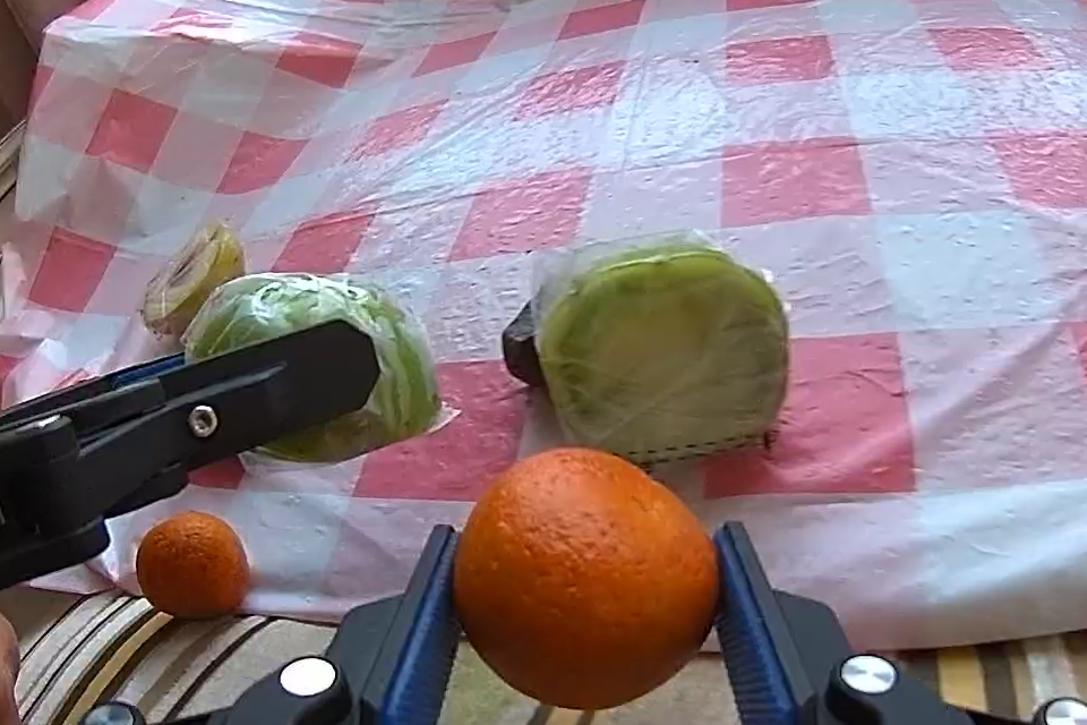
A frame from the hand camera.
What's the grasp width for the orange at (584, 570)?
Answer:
1.6 in
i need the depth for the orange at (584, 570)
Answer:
3.8 in
